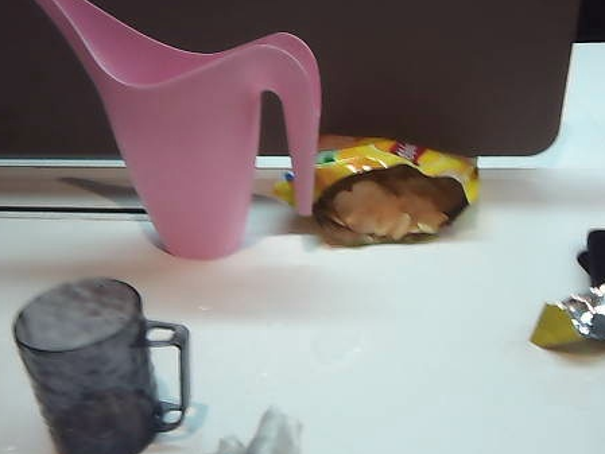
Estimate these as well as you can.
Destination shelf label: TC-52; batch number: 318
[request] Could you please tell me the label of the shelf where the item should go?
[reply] TC-52
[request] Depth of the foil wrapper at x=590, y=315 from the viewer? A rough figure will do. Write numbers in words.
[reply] forty-eight centimetres
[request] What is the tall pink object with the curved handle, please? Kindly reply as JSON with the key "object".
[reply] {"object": "jug"}
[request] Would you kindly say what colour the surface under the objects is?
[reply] White
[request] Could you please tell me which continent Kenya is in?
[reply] Africa
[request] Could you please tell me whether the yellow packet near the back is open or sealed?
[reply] It is open
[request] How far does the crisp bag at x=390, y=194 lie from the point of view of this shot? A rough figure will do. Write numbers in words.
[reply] sixty-six centimetres
